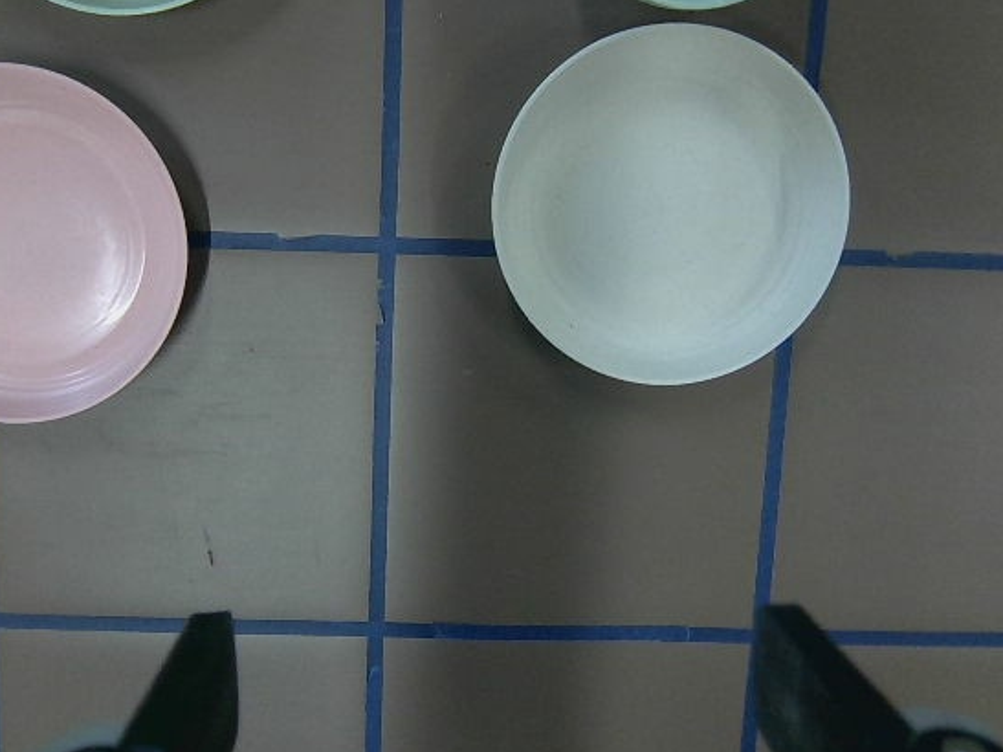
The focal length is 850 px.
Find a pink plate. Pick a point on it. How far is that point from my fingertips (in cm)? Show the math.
Where the fingertips would meet: at (488, 627), depth: about 16.0 cm
Pink plate: at (8, 226), depth: about 49.5 cm
Ahead = object depth - fingertip depth = 49.5 - 16.0 = 33.5 cm
Right of the fingertips: about -25.4 cm
Down from the fingertips: about -11.3 cm
Total distance = sqrt(ahead^2 + right^2 + down^2) = sqrt(33.5^2 + (-25.4)^2 + (-11.3)^2) = 43.5 cm
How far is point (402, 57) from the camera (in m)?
0.488
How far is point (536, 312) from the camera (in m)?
0.486
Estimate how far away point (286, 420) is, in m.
0.515
